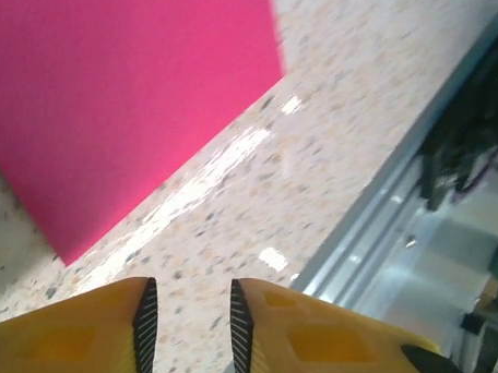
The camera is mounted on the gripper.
The approach depth from the fingertips to the metal rail at (395, 197) is about 16 centimeters.
The approach depth from the fingertips to the paper at (90, 34) is about 3 centimeters.
To line up with the metal rail at (395, 197), the gripper must shift right.
To face the paper at (90, 34) head-on, the hand should translate 2 centimeters left and 5 centimeters up.
